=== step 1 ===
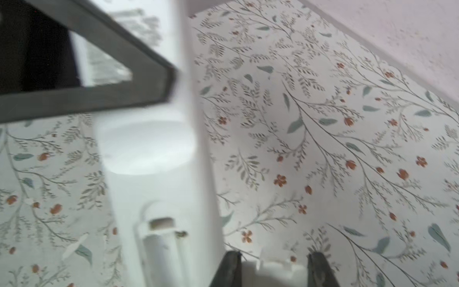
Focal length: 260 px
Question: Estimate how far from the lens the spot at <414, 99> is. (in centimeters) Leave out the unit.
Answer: 40.3

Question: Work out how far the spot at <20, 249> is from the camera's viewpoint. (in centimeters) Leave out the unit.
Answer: 34.0

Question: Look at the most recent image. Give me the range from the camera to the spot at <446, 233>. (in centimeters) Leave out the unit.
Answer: 29.2

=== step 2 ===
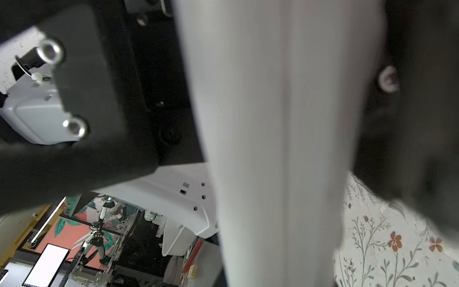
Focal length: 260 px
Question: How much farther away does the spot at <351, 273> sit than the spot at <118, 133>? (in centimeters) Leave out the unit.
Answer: 23.2

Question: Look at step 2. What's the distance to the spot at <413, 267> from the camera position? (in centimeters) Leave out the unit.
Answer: 25.2

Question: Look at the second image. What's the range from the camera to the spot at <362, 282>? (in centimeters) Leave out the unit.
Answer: 30.3

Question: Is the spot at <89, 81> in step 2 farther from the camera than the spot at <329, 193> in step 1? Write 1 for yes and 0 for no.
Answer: 0

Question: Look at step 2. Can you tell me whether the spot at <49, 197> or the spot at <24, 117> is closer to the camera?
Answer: spot at <49, 197>

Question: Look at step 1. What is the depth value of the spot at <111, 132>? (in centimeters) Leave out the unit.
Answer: 12.7

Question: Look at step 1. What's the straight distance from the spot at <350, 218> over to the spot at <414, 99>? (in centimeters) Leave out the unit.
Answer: 24.9

